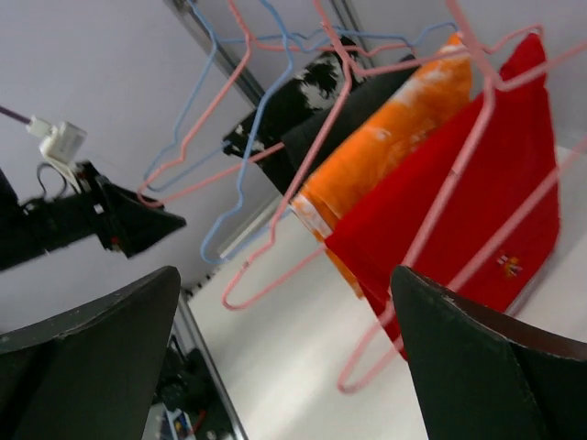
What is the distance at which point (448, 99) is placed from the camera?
41.1 cm

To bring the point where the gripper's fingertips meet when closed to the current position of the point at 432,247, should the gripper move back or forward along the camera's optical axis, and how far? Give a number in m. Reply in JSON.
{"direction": "forward", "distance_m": 0.214}

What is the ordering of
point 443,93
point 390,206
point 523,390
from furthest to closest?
point 443,93, point 390,206, point 523,390

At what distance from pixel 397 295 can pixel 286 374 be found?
53.1 cm

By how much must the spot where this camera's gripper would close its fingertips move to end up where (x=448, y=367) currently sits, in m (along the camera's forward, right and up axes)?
(-0.052, 0.046, -0.019)

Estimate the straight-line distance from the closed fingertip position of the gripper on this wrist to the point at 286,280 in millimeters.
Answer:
589

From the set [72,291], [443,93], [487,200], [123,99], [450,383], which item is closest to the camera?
[450,383]

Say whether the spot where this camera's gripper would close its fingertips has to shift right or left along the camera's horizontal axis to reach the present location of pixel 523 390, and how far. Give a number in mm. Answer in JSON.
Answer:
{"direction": "right", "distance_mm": 47}

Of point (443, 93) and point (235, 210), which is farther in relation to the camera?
point (235, 210)

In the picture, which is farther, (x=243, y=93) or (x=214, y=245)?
(x=214, y=245)

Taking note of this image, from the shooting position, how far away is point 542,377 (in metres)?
0.061

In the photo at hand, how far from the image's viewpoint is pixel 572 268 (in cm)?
48.0

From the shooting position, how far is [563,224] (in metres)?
0.515

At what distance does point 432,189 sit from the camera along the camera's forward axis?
34.5 centimetres

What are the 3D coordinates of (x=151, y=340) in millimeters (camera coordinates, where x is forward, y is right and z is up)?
(118, -47, -39)

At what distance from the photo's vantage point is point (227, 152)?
579mm

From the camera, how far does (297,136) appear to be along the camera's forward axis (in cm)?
45.8

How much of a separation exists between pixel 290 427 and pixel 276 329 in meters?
0.170

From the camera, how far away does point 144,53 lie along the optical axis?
627 mm

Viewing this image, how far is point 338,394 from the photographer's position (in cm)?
55.2

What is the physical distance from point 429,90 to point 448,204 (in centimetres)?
14.2

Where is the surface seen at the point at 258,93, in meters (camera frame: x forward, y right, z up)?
(0.701, -0.069, 0.254)

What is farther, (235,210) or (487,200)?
(235,210)

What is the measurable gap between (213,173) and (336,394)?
20.15 inches

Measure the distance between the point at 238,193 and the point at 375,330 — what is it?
0.452 meters

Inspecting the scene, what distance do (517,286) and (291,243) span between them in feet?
1.436

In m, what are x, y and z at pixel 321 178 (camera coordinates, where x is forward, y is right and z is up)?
(0.404, 0.031, 0.050)
